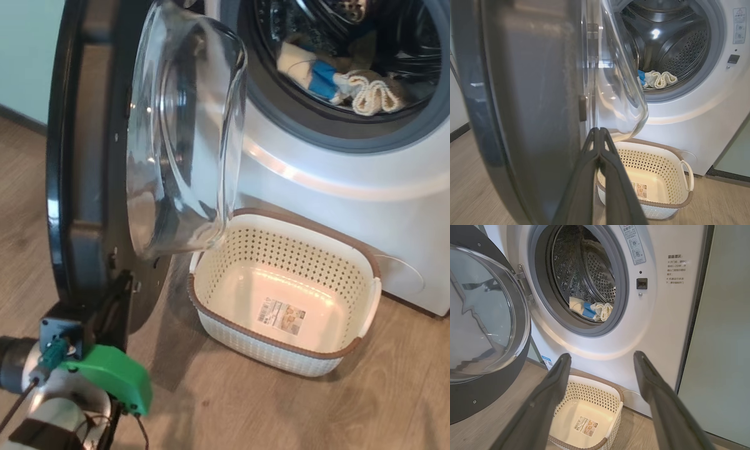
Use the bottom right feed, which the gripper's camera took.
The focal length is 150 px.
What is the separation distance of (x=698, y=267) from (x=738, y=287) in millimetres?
64

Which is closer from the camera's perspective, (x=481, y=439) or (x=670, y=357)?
(x=670, y=357)

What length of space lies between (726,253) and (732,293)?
5.9cm

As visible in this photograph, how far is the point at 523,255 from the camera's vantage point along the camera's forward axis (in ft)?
1.444

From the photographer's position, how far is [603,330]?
1.433ft

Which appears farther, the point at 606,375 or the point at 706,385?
the point at 606,375

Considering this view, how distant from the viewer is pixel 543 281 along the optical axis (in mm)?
487

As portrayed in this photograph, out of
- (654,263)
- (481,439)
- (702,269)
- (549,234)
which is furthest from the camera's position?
(481,439)

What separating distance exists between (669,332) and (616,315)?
130 millimetres

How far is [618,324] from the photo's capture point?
39.6 cm

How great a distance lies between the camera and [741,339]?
24.6cm

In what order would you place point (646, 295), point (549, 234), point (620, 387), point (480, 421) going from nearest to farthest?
point (646, 295) → point (549, 234) → point (620, 387) → point (480, 421)

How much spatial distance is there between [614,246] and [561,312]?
0.297 m

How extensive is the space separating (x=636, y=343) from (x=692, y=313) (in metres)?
0.145

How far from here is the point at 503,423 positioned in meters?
0.636

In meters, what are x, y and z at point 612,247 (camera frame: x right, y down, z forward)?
(0.023, -0.176, 0.294)

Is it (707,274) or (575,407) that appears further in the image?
(575,407)

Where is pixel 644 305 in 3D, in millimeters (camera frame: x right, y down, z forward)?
(94, -68, 326)

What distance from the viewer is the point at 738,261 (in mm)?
197

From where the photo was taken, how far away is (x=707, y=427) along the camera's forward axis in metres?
0.400

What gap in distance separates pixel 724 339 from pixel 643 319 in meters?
0.153

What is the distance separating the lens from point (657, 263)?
25.1cm

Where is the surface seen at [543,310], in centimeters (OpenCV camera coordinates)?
(-19.8, -9.5, 53.6)
